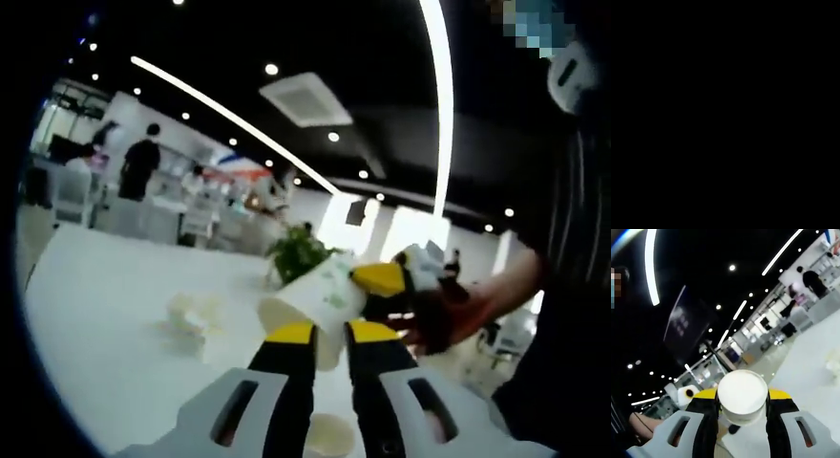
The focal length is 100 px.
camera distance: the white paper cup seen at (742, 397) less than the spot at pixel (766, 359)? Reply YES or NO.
YES
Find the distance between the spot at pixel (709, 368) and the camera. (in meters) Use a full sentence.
The spot at pixel (709, 368) is at a depth of 6.32 m.
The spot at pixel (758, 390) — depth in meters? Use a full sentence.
In this image, the depth of the spot at pixel (758, 390) is roughly 0.09 m.
